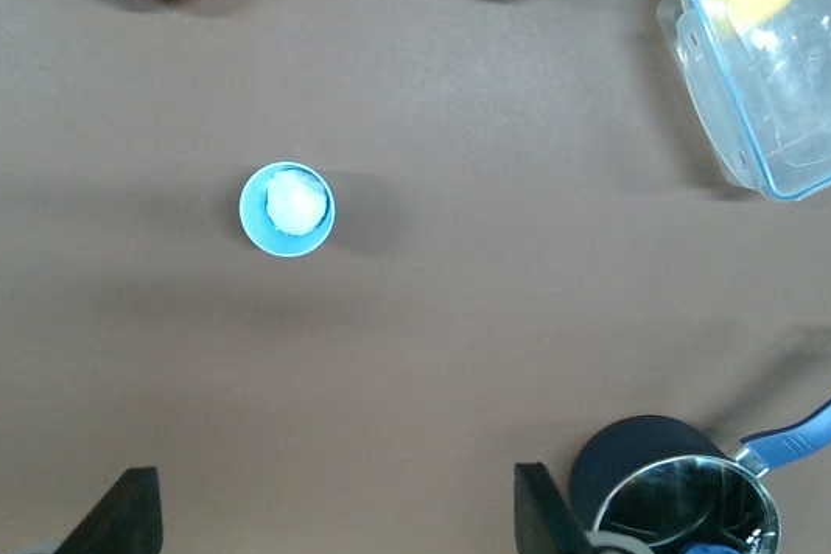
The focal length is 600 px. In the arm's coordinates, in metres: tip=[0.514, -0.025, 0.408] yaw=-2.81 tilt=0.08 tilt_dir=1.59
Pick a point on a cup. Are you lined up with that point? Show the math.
Cup: at (262, 231)
Where the gripper would land: (374, 230)
Offset right in the image ≈ -0.100 m
Offset up in the image ≈ 0.006 m
Image right, in the arm's axes = (cos(yaw), sin(yaw)) = (cos(-2.81), sin(-2.81)) = (-0.946, -0.326)
Image up, in the arm's axes = (-sin(yaw), cos(yaw)) = (0.326, -0.946)
Move = offset right * image right + offset up * image up = -0.100 * (-0.946, -0.326) + 0.006 * (0.326, -0.946) = (0.097, 0.027) m
Target = tip + move = (0.514, -0.025) + (0.097, 0.027) = (0.611, 0.002) m
Distance to move = sqrt(0.097^2 + 0.027^2) = 0.101 m
Lined up (within 0.02 m)? 0.101 >= 0.02, so no
